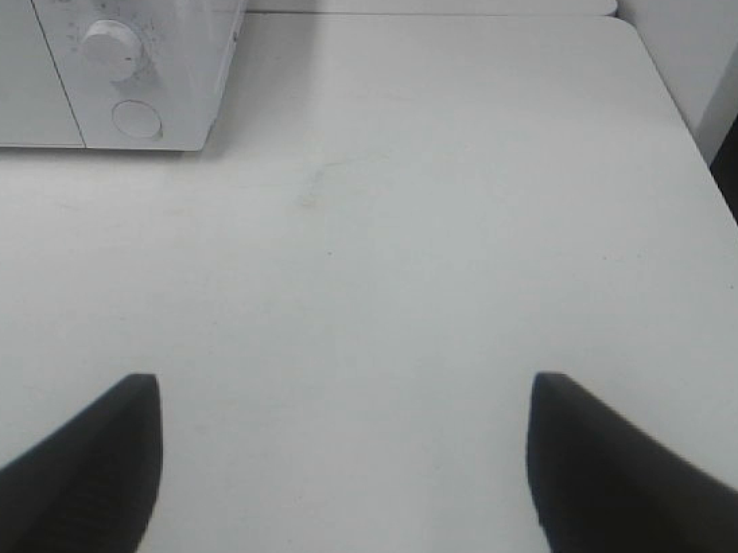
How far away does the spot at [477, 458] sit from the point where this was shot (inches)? 15.1
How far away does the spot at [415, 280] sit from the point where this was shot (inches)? 18.3
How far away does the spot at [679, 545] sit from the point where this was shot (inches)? 3.0
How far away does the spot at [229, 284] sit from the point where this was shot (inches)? 18.1
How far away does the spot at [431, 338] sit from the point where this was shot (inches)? 17.1
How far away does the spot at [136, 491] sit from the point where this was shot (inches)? 4.1
